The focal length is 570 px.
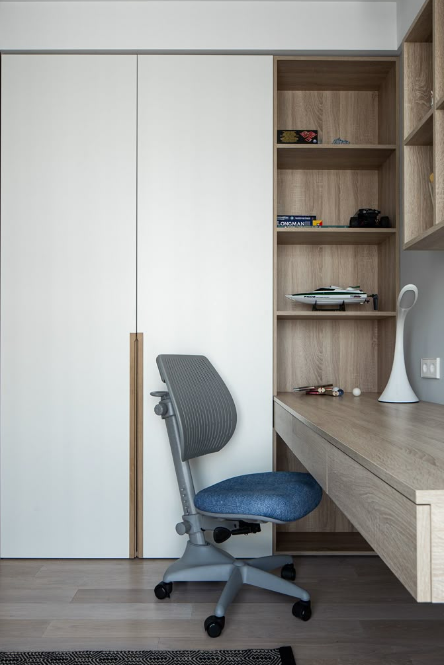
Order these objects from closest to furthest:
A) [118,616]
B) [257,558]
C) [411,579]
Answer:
[411,579]
[118,616]
[257,558]

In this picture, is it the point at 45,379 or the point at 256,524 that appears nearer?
the point at 256,524

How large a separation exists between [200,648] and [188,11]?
268 cm

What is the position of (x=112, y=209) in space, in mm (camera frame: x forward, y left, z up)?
(2725, 524, 585)

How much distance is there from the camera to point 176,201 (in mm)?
2737

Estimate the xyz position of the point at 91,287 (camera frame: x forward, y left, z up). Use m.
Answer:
(2.72, 0.62, 0.21)

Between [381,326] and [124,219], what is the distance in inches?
55.3

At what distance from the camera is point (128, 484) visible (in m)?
2.70

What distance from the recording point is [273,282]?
2.73 meters

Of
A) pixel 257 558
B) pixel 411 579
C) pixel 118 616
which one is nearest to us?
pixel 411 579

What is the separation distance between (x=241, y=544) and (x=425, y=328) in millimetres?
1295

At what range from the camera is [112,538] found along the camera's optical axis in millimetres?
2685

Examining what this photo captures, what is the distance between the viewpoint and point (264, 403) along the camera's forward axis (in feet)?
8.94

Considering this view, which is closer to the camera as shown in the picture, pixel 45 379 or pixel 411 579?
pixel 411 579

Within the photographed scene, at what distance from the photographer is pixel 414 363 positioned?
2.55 metres

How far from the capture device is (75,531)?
2686mm

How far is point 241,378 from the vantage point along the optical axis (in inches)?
107

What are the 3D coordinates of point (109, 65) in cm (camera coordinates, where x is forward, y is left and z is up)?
(273, 54, 128)

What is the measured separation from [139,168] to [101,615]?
1926 millimetres

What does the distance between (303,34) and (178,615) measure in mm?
2576

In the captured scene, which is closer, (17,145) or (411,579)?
(411,579)

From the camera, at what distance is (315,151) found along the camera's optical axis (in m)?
2.76

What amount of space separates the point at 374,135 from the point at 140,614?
254 cm
